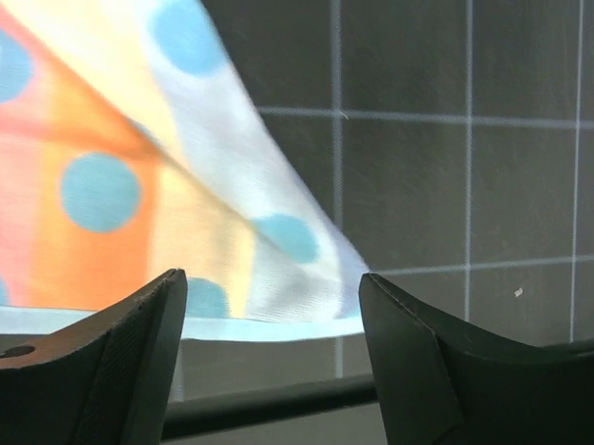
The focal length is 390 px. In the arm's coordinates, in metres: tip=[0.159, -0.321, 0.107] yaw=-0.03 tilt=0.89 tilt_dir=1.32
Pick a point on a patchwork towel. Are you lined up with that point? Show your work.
Patchwork towel: pixel (124, 161)
Going straight down, the gripper lands at: (234, 264)
Gap right in the picture ≈ -0.063 m
Gap up in the picture ≈ 0.061 m
Picture right, in the arm's axes = (cos(yaw), sin(yaw)) = (cos(-0.03), sin(-0.03)) = (1.000, -0.030)
Picture up, in the arm's axes = (-sin(yaw), cos(yaw)) = (0.030, 1.000)
Move = gap right × picture right + gap up × picture up = -0.063 × (1.000, -0.030) + 0.061 × (0.030, 1.000) = (-0.061, 0.063) m
Target = tip + move = (0.159, -0.321) + (-0.061, 0.063) = (0.098, -0.258) m
Length of the move = √((-0.061)² + 0.063²) = 0.088 m
Lined up (within 0.02 m)? 0.088 ≥ 0.02, so no
